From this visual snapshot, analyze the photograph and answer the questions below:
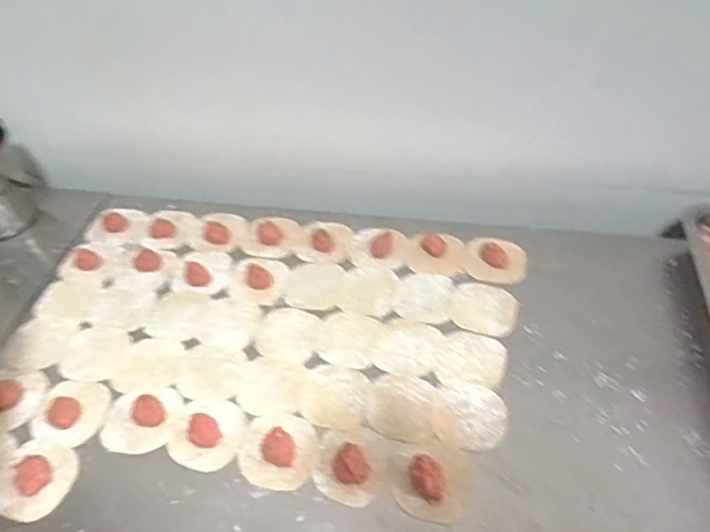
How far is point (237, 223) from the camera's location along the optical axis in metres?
0.826

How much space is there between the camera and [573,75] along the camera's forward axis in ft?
2.180

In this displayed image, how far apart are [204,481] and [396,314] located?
11.57 inches

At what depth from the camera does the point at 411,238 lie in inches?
32.35

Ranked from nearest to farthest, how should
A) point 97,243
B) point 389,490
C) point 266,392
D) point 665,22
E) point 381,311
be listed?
point 665,22 < point 389,490 < point 266,392 < point 381,311 < point 97,243

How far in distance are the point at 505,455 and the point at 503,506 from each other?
5.2 centimetres

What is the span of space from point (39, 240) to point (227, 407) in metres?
0.495

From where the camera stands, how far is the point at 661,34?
19.93 inches

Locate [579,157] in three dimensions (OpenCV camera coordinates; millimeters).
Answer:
(317, -153, 795)

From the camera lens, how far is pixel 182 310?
2.410ft

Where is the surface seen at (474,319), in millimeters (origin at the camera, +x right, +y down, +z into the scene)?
(148, 66, 693)

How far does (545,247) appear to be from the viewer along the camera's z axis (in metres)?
0.755

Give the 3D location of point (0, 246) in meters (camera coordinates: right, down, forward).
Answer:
(-0.544, -0.030, 0.862)

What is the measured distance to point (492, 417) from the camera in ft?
1.976

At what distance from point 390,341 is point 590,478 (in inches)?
10.12

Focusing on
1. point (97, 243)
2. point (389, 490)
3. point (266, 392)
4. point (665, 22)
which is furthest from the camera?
point (97, 243)

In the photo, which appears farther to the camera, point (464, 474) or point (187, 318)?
point (187, 318)

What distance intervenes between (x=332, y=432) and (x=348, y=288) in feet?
0.671

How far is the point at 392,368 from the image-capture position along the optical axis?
655mm

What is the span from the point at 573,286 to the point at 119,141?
72.2 cm

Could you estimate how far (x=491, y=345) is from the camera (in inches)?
26.22

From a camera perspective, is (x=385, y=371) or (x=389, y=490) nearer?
(x=389, y=490)

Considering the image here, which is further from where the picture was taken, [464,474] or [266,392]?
[266,392]
